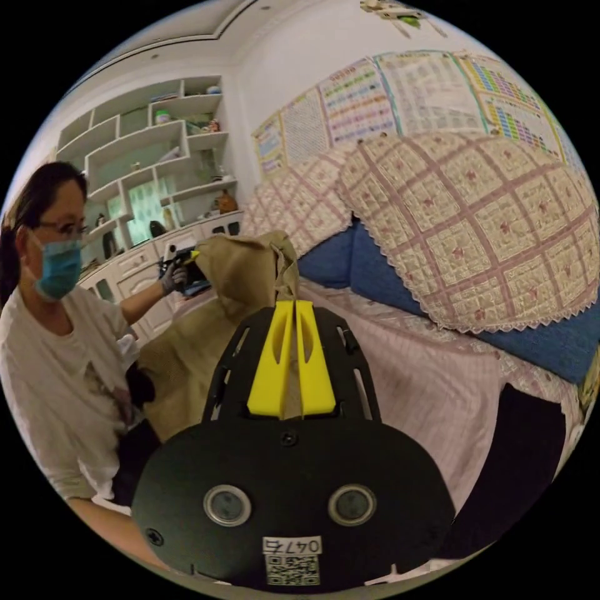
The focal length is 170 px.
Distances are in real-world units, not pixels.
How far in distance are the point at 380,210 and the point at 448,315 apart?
0.36 m

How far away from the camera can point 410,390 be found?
0.954 feet

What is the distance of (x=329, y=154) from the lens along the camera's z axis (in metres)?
0.57

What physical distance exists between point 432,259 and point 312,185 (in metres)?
0.55

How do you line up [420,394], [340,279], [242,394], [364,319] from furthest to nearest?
[340,279]
[364,319]
[420,394]
[242,394]

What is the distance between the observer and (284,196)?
76.7cm

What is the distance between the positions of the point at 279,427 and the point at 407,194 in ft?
1.84

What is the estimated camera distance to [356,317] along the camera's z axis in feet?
1.69

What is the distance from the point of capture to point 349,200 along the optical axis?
0.55 meters

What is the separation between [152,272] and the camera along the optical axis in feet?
3.89

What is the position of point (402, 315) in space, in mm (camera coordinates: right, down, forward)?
(312, 36, 485)

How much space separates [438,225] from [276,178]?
0.84m

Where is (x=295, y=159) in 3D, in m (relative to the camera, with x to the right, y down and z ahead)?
(-0.041, -1.032, 1.012)

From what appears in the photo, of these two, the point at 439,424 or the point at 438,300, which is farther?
the point at 438,300

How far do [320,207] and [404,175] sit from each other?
0.34m

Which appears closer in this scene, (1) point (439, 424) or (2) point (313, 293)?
(1) point (439, 424)

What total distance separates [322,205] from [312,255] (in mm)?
206

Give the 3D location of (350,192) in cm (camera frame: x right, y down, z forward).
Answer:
(17.8, -39.6, 53.7)

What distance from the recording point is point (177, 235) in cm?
122.9

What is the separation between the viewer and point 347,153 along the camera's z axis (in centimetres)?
52.6

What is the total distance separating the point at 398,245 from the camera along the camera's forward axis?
419mm

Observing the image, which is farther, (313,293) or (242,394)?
(313,293)

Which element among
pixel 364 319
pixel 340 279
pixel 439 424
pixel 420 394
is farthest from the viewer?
pixel 340 279
